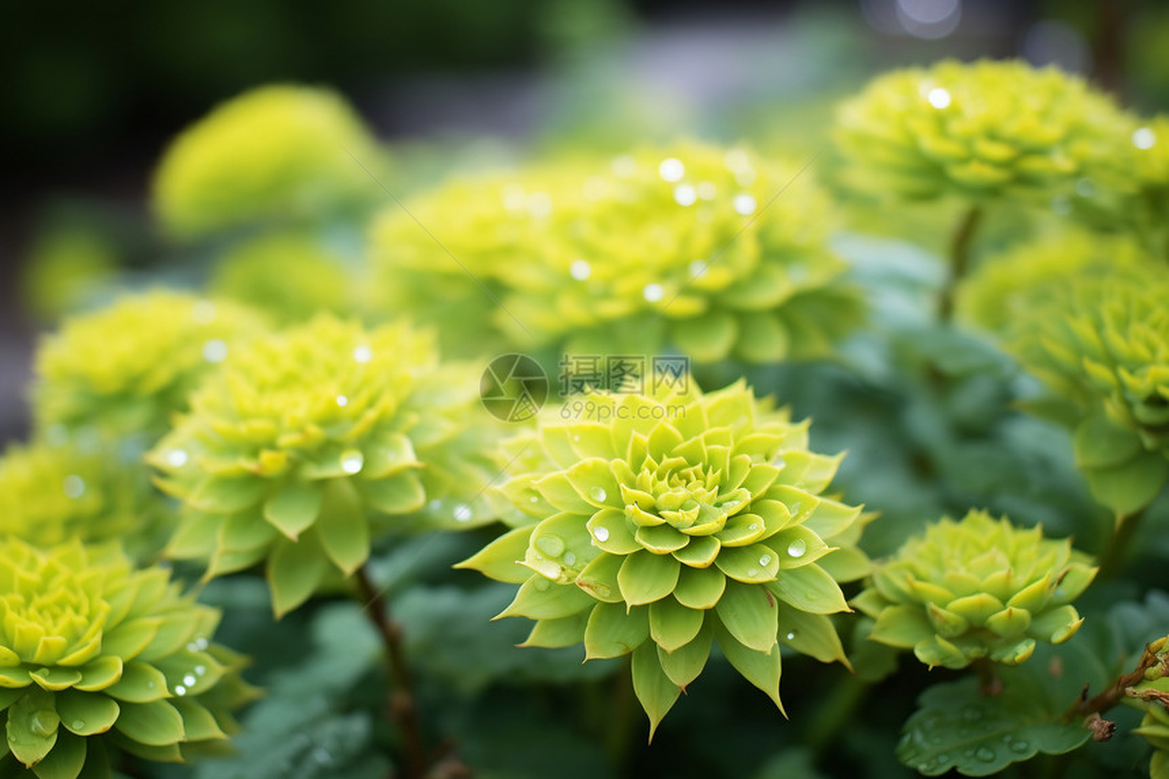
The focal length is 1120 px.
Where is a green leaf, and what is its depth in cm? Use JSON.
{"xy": [984, 728], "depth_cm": 17.0}
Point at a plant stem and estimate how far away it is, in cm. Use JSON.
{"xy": [958, 260], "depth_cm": 22.6}
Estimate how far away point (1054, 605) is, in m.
0.164
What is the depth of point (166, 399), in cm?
21.9
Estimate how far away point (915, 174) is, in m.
0.210
